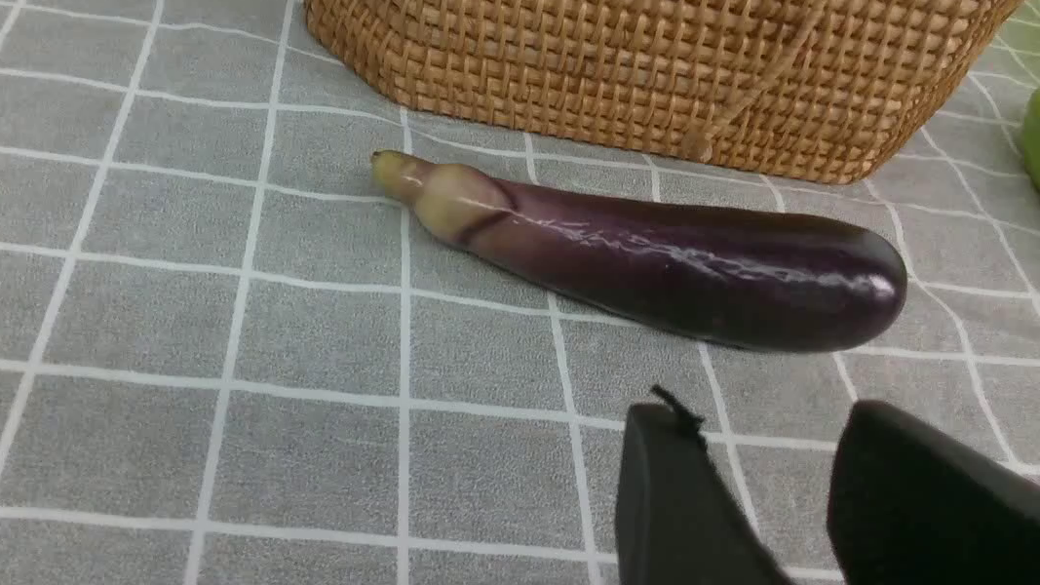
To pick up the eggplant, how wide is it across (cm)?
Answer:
The eggplant: about 3.7 cm.
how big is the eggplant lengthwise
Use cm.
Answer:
It comes to about 14.8 cm.
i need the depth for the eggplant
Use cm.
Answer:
It's roughly 26.2 cm from the lens.
